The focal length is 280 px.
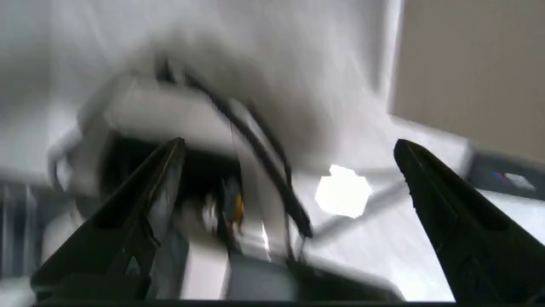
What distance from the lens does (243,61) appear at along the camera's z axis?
71.9 cm

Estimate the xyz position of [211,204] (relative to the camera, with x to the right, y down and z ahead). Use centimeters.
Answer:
(-11.8, 10.4, 55.2)

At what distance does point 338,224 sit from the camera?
2.607ft

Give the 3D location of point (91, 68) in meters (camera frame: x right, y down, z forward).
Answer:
(-0.510, -0.235, 0.784)

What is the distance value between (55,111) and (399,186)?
1.020 meters

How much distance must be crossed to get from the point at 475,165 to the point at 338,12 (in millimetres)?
497

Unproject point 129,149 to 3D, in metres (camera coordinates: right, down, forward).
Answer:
(-0.285, -0.004, 0.556)

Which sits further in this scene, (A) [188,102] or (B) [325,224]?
(B) [325,224]

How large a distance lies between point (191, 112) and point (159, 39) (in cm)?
35.5

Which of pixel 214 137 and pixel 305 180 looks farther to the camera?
pixel 305 180

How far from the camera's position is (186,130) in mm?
520

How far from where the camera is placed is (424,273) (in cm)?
78.6

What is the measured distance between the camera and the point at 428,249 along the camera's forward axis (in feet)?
2.528

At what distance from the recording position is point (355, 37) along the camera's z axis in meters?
0.668

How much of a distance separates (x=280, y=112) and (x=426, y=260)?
579mm

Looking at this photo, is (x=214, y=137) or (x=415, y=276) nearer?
(x=214, y=137)

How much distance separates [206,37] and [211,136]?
1.114 feet

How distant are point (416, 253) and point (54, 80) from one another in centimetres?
114.9

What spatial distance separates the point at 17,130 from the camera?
0.758 metres

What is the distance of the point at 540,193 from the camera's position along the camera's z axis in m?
0.651

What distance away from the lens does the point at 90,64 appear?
78.2cm
